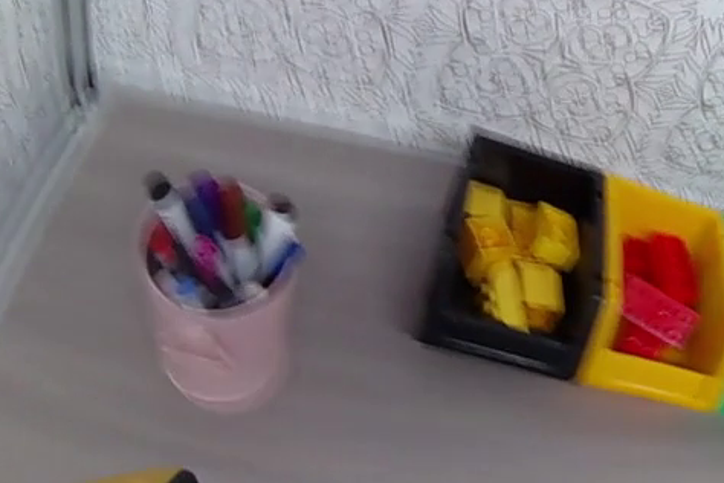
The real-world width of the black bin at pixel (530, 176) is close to 12.4cm.
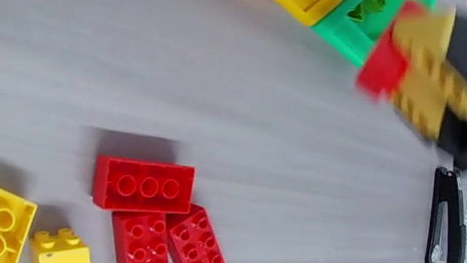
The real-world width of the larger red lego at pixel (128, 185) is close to 3.2cm.
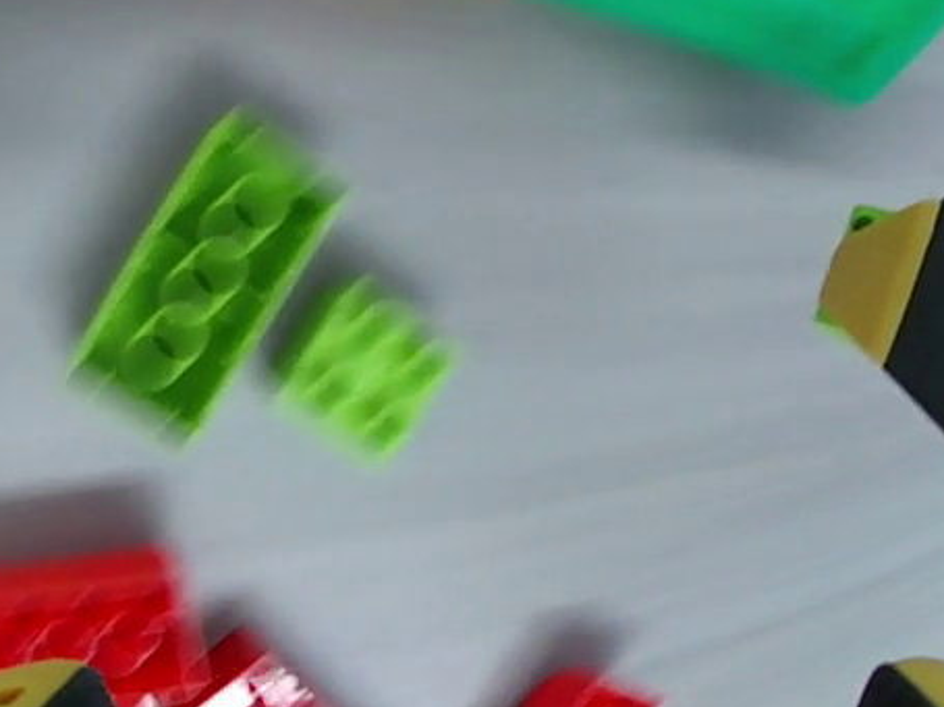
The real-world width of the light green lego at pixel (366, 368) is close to 3.4cm.
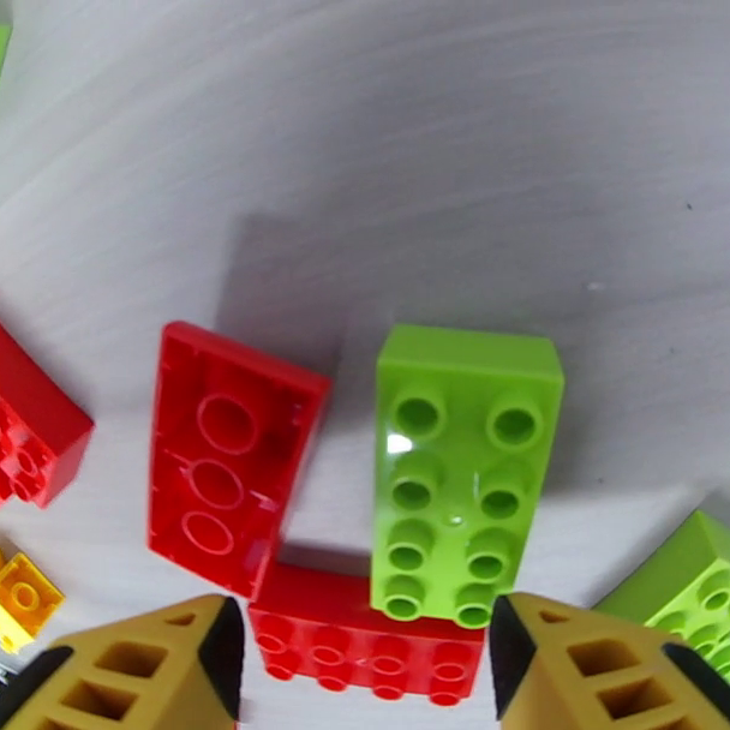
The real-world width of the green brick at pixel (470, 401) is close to 3.0cm.
